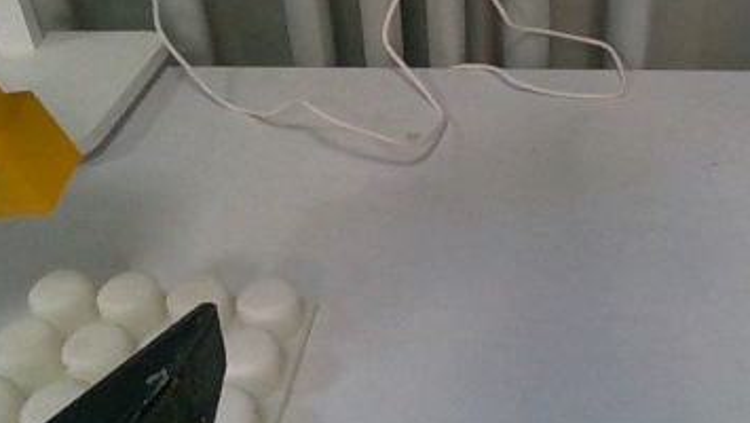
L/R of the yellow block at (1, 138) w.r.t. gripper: left
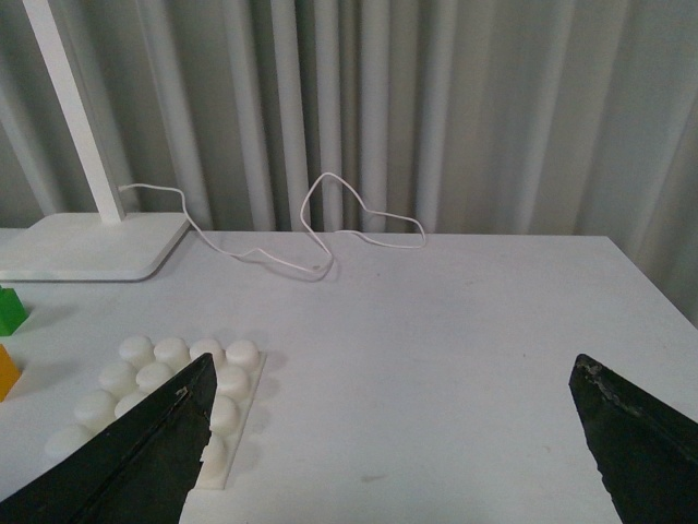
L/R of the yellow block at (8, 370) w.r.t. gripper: left
